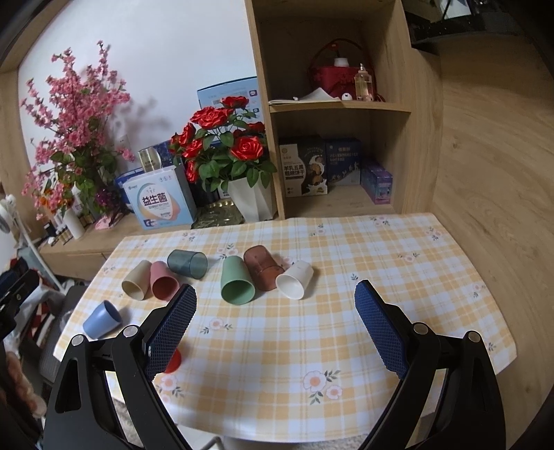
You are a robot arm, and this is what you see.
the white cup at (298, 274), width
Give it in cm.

I'd say 5.7 cm.

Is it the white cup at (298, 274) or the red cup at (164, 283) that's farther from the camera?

The red cup is more distant.

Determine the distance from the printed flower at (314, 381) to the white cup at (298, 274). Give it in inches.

~8.4 in

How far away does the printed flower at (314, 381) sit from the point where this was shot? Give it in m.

It's 0.286 m away.

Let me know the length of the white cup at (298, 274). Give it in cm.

Maybe 8.4 cm.

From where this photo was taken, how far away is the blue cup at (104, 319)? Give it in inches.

14.2 in from the camera.

